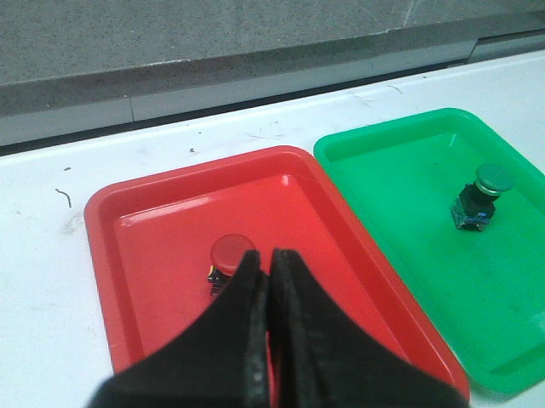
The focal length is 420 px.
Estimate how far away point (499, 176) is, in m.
0.441
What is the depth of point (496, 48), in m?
0.767
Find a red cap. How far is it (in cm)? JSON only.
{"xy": [227, 251], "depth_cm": 34.9}
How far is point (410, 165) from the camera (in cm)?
55.3
